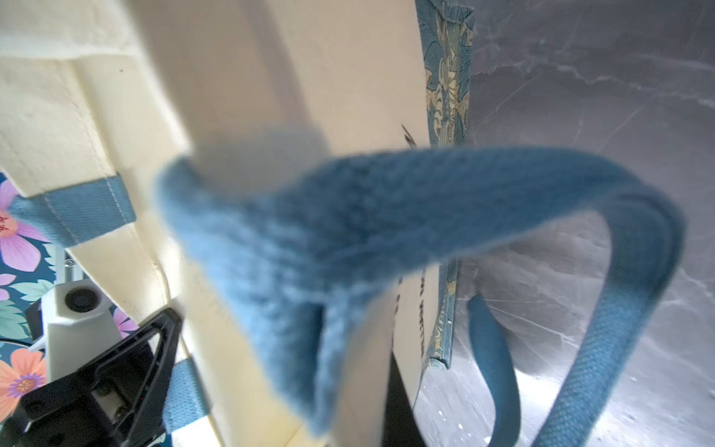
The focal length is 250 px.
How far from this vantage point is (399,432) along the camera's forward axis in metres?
0.06

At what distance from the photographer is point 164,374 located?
0.578 feet

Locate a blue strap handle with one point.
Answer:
(425, 200)

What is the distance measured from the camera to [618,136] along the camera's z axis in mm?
187

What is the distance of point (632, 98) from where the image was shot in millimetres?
181

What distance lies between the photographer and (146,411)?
0.560 ft

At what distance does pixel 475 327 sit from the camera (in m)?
0.27

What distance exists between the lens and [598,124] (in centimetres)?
19.6

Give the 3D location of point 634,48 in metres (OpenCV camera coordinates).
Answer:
(0.194, -0.115, 0.181)

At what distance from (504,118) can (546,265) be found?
136 mm

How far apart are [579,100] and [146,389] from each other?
15.22 inches

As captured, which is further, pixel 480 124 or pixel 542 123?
pixel 480 124

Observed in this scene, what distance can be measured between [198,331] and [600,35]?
0.38 m

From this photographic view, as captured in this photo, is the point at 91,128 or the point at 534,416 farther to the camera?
the point at 534,416

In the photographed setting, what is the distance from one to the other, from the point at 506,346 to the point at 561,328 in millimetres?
53

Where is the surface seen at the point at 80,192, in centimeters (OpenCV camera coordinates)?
(-22.7, -1.9, 19.8)

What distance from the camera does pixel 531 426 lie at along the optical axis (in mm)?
231

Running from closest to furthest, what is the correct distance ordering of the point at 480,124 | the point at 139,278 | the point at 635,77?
the point at 635,77 → the point at 139,278 → the point at 480,124
